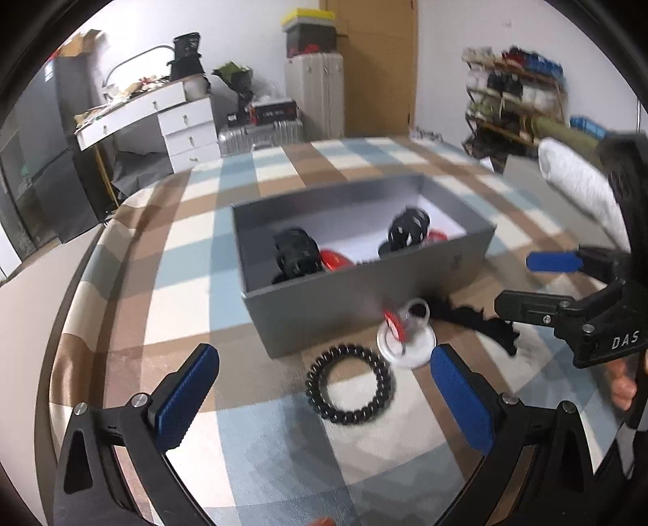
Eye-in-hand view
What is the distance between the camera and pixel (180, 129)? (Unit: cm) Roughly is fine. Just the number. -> 111
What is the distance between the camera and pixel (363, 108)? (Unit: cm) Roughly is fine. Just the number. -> 177
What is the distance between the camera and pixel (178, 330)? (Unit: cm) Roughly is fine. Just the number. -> 17
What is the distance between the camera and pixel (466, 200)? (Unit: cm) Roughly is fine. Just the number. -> 31
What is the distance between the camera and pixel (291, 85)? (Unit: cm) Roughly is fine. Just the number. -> 130
